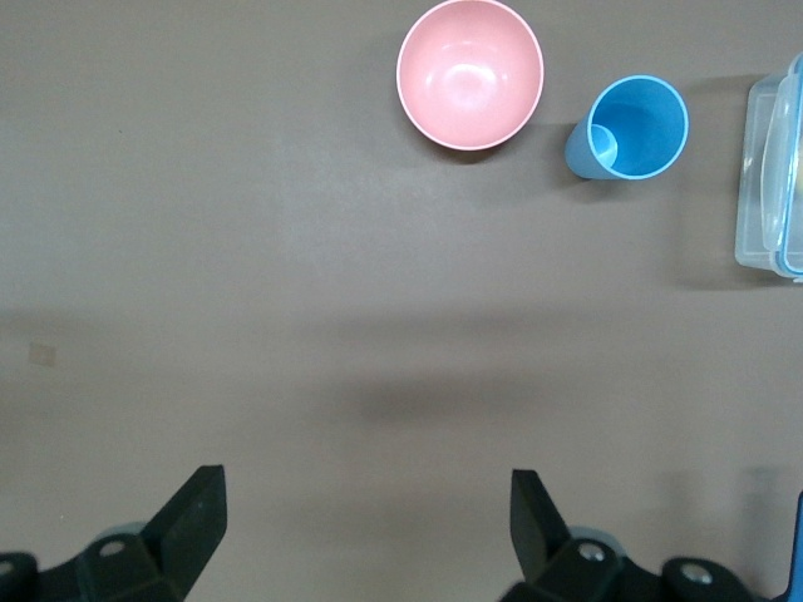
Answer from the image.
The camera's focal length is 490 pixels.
From the end effector fingertips to the pink bowl @ (469, 68) it is 43.6 cm.
Lining up the fingers on the blue cup @ (631, 134) means moving them 23.5 cm right and 18.7 cm up.
Ignoring sideways offset, the blue cup @ (631, 134) is ahead of the fingertips along the tool axis by 32.7 cm.
